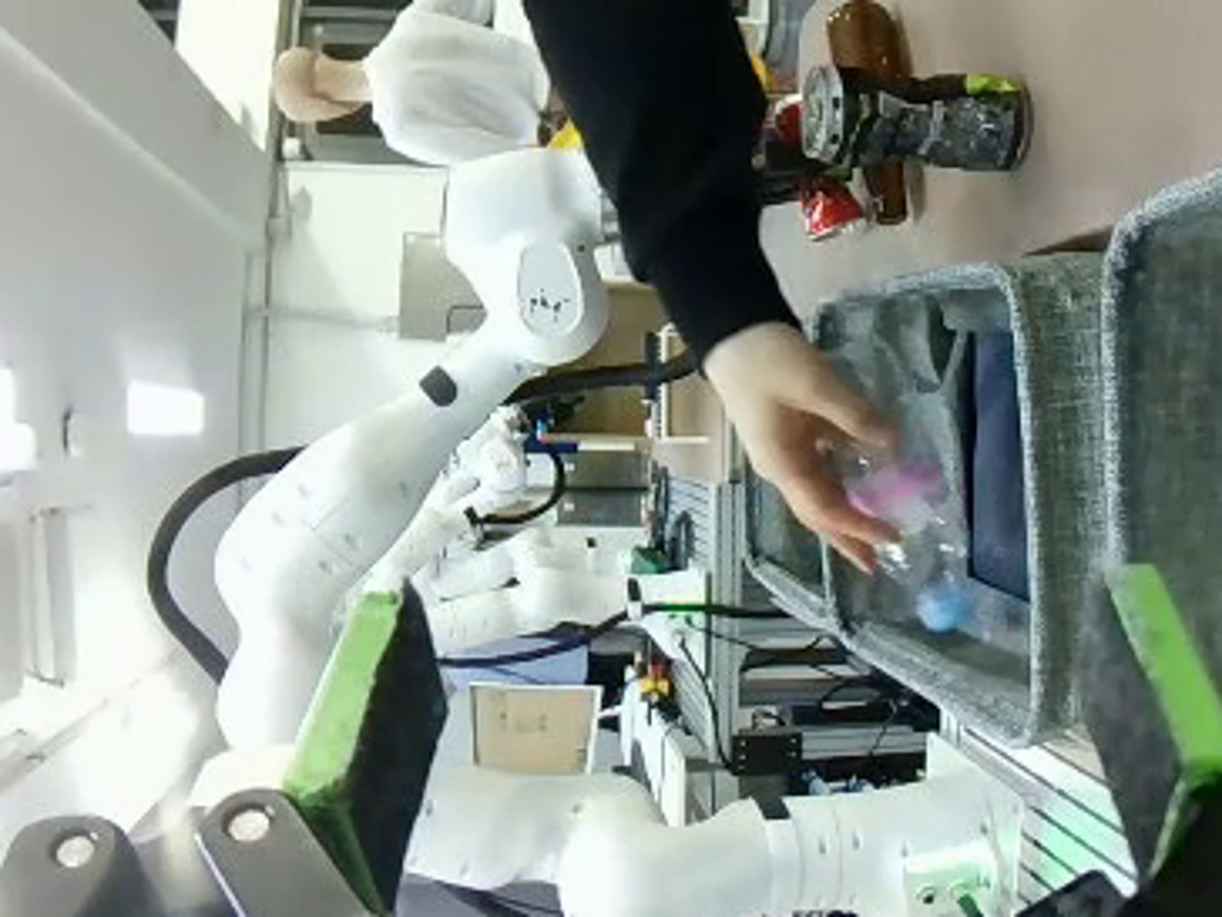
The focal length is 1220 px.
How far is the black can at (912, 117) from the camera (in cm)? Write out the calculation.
Real size ≈ 13.4 cm
Opposite edges: (803, 115), (1027, 120)
Apparent size = √((1027 − 803)² + (120 − 115)²) = 224 px
Distance = focal length × real size / apparent size = 1220 × 13.4 / 224 = 73.0 cm
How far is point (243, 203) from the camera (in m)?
5.425
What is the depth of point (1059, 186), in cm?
66.5
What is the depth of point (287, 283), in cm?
587.2
